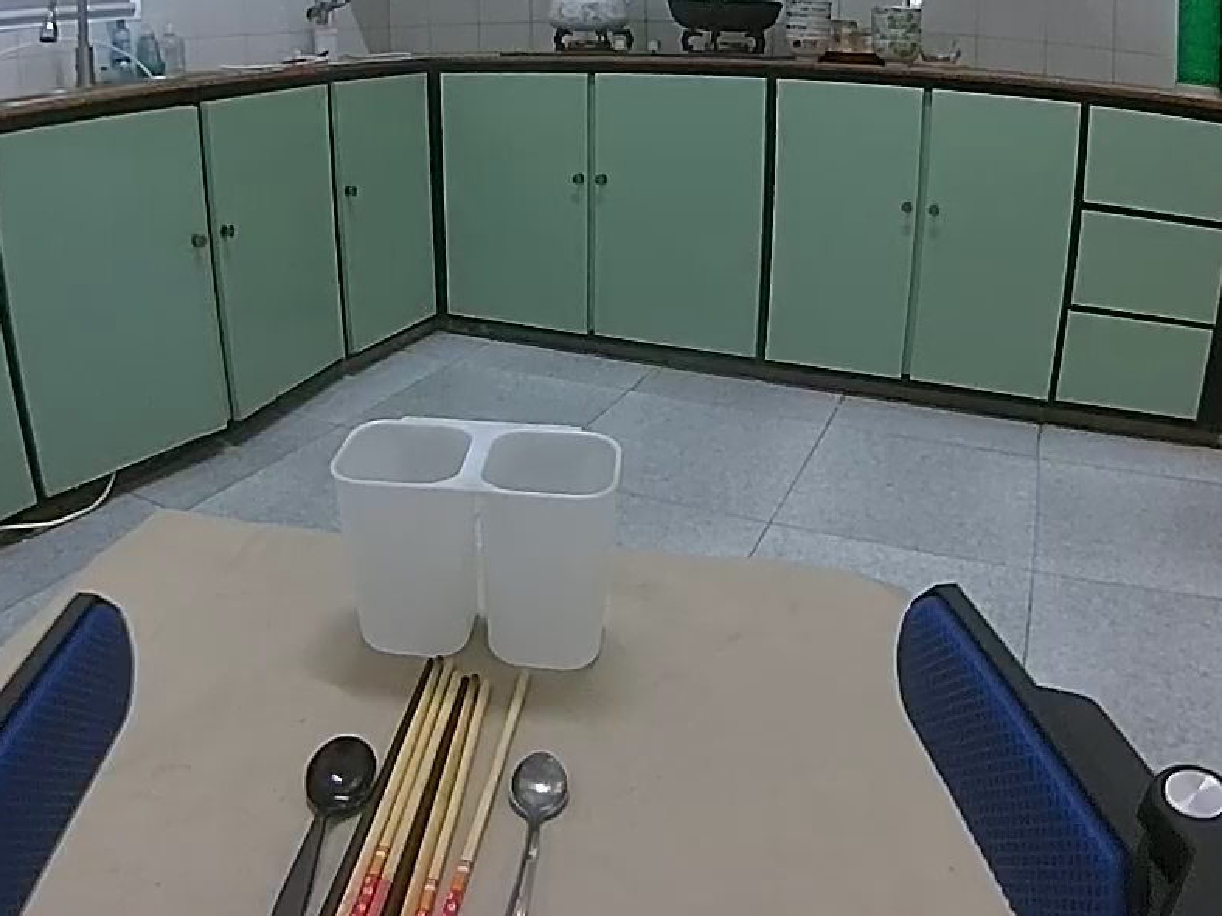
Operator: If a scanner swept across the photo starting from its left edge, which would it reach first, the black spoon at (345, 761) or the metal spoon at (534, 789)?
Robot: The black spoon
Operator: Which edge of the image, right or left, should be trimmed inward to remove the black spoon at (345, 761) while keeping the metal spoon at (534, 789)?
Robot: Left
